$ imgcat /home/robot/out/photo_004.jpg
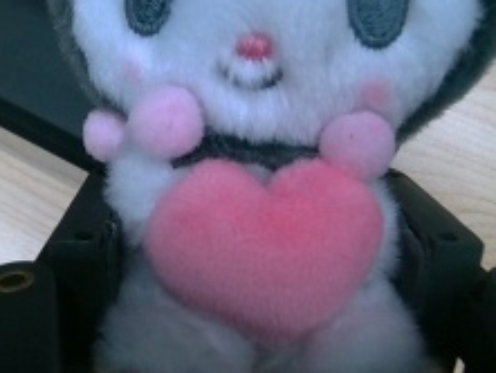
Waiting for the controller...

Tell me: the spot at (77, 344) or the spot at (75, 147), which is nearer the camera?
The spot at (77, 344), by the look of it.

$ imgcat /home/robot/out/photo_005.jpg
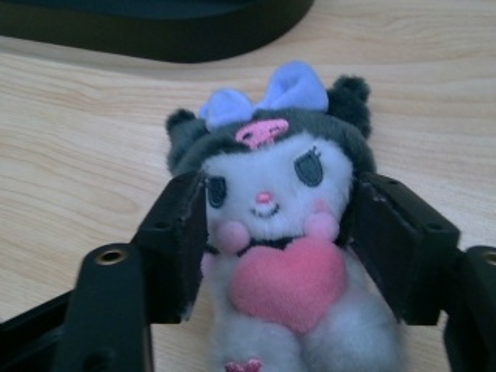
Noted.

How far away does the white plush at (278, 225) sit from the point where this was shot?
I'd say 3.8in.

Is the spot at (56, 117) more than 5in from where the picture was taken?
Yep.

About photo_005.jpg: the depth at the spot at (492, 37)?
It's roughly 7.3in from the lens.

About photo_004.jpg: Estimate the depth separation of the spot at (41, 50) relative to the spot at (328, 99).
Around 6.3in deeper.

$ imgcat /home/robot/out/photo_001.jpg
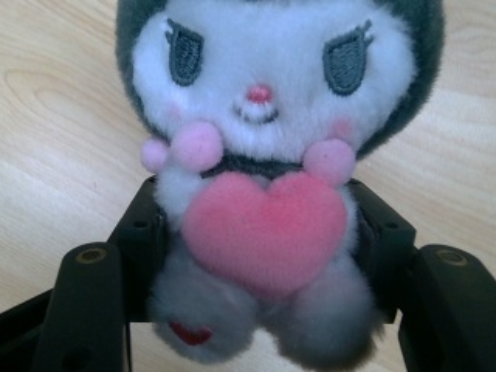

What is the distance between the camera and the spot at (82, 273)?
Maybe 2.4in.

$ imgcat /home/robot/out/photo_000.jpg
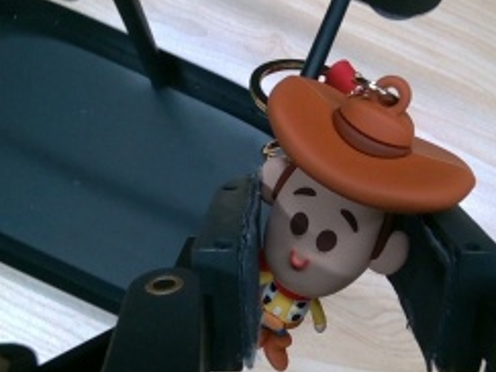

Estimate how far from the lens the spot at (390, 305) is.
About 11.0in from the camera.

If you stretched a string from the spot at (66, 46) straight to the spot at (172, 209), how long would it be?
It's about 5.3in.

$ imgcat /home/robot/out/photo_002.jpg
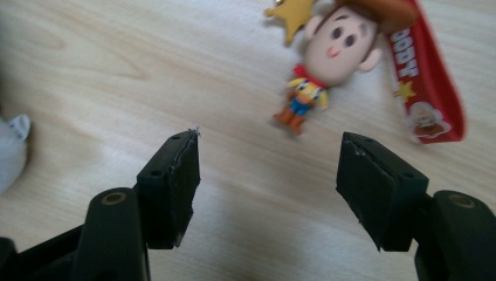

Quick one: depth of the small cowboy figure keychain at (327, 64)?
It's 4.3in away.

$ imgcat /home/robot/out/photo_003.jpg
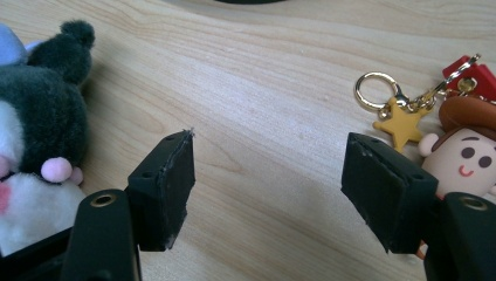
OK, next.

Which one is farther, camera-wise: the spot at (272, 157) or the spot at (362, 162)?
The spot at (272, 157), it's more distant.

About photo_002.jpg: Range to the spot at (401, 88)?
That's 4.8in.

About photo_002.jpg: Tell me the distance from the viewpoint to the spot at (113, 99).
Approximately 5.3in.

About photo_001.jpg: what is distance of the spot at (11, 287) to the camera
About 7.8in from the camera.

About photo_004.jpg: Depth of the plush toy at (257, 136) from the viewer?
It's about 3.1in away.

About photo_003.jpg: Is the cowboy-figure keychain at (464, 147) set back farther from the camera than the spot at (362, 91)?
Nope.

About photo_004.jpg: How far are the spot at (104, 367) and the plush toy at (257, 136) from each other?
1.7in

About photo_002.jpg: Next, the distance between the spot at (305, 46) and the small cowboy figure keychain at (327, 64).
~1.0in

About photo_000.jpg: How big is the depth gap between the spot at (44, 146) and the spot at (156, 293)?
I'd say 9.2in.

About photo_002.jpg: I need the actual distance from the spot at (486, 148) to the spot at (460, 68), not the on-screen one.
Around 1.7in, point to point.

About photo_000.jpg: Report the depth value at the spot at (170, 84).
About 12.1in from the camera.

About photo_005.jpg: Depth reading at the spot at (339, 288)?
Close to 3.2in.

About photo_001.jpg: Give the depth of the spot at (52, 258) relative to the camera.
Approximately 7.8in.

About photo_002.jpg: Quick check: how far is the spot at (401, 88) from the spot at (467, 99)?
Somewhere around 1.4in.

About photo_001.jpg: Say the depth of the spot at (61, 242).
7.8in.

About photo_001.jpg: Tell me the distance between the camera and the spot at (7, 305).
7.8in or so.

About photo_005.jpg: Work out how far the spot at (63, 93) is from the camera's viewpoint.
Roughly 8.0in.

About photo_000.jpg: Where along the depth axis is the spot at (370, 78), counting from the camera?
Maybe 12.2in.

